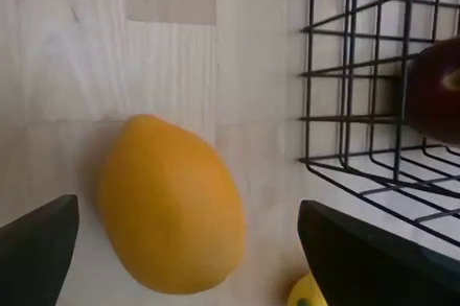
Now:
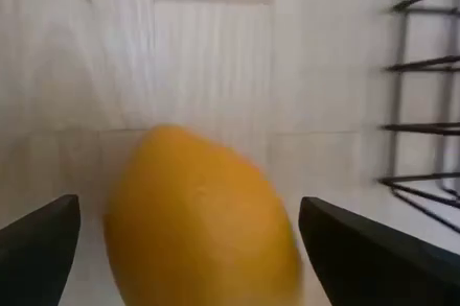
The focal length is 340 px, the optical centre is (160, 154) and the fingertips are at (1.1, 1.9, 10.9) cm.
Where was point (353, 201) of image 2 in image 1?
[280, 175]
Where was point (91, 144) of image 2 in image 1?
[80, 133]
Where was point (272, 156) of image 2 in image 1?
[219, 142]
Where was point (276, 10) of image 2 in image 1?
[219, 30]
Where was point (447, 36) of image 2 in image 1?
[341, 51]
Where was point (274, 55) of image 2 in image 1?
[218, 64]
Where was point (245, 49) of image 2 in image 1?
[196, 59]
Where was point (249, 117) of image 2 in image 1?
[201, 112]
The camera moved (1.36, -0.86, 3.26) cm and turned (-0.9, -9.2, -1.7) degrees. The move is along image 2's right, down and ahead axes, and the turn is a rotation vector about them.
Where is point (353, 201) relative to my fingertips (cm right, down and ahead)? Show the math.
Same point in image 1: (280, 175)
Lens distortion: small
Without the rotation = (280, 175) rotated by (0.9, 9.2, 1.7) degrees = (345, 176)
Disparity in y = 176 - 201 = -25 px
Pixels from centre = 176 - 154 = 22 px
Depth = (focal length * move down - pixels from centre * move ahead) / disparity = (340 * (-0.86) - 22 * 3.26) / (-25) = (-292.4 - 71.72) / (-25) = -364.12 / (-25) = 14.6 cm
Right of the camera = (x - centre x) * depth / focal length = (353 - 160) * 14.6 / 340 = 8.3 cm
Down from the camera = (y - centre y) * depth / focal length = (201 - 154) * 14.6 / 340 = 2.0 cm
From the fingertips = (right, down, depth) - fingertips = (8.3, 2.0, 14.6) - (1.1, 1.9, 10.9) = (7.2, 0.1, 3.7) cm
If I closed now, would that point be between the fingertips? no
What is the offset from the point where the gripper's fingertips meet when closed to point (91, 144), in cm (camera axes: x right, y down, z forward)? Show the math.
Same point in image 1: (80, 133)
Lens distortion: small
Without the rotation = (80, 133) rotated by (0.9, 9.2, 1.7) degrees = (137, 127)
Disparity in x = 137 - 91 = 46 px
Pixels from centre = 137 - 160 = -23 px
Depth = (focal length * move right - pixels from centre * move ahead) / disparity = (340 * 1.36 - (-23) * 3.26) / 46 = (462.4 - (-74.98)) / 46 = 537.38 / 46 = 11.7 cm
Right of the camera = (x - centre x) * depth / focal length = (91 - 160) * 11.7 / 340 = -2.4 cm
Down from the camera = (y - centre y) * depth / focal length = (144 - 154) * 11.7 / 340 = -0.3 cm
From the fingertips = (right, down, depth) - fingertips = (-2.4, -0.3, 11.7) - (1.1, 1.9, 10.9) = (-3.5, -2.2, 0.8) cm
If I closed now, would that point be between the fingertips? maybe
